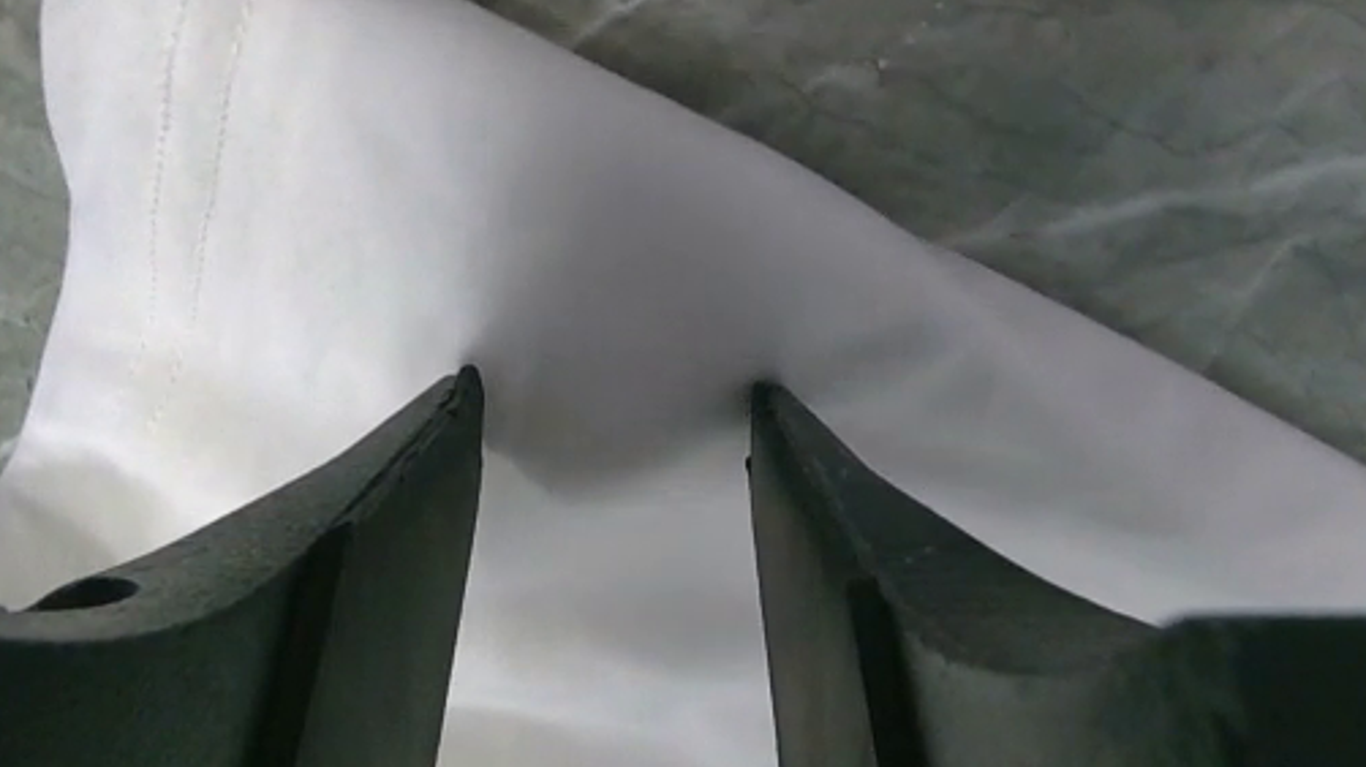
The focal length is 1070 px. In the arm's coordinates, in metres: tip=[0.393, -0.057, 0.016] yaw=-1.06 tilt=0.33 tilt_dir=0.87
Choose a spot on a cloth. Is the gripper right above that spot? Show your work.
Cloth: pixel (349, 189)
Where the gripper would land: (620, 384)
Gap right in the picture: about -0.036 m
Gap up in the picture: about 0.029 m
Picture right, in the arm's axes = (cos(yaw), sin(yaw)) = (cos(-1.06), sin(-1.06)) = (0.489, -0.872)
Picture up, in the arm's axes = (-sin(yaw), cos(yaw)) = (0.872, 0.489)
Move = gap right * picture right + gap up * picture up = -0.036 * (0.489, -0.872) + 0.029 * (0.872, 0.489) = (0.008, 0.046) m
Goal = tip + move = (0.393, -0.057) + (0.008, 0.046) = (0.401, -0.011) m
Distance to move = sqrt(0.008^2 + 0.046^2) = 0.047 m
Lined up (within 0.02 m)? 0.047 >= 0.02, so no
